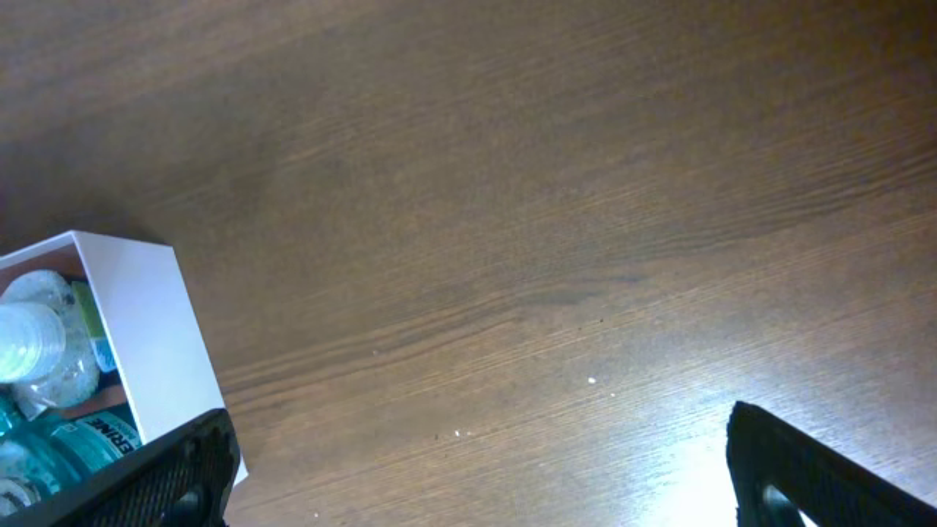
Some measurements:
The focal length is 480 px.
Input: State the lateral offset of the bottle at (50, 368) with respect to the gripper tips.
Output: Roughly 22.7cm to the left for the bottle at (50, 368).
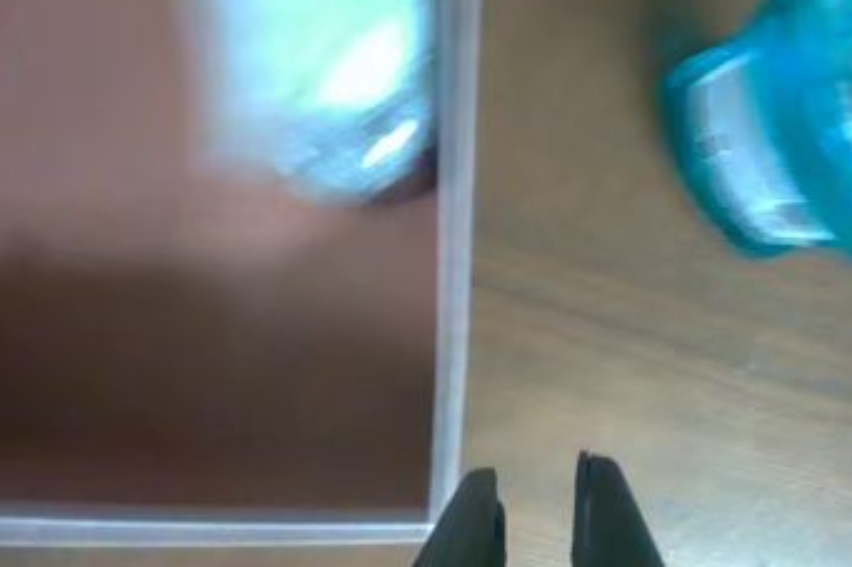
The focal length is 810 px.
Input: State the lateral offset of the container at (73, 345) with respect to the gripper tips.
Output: Roughly 16.3cm to the left for the container at (73, 345).
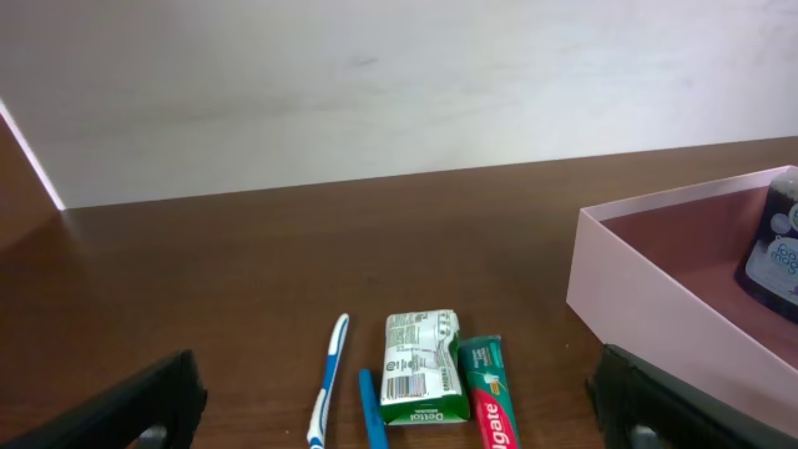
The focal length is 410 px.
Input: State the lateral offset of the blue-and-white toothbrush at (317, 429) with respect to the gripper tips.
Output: Roughly 5.2cm to the left for the blue-and-white toothbrush at (317, 429).
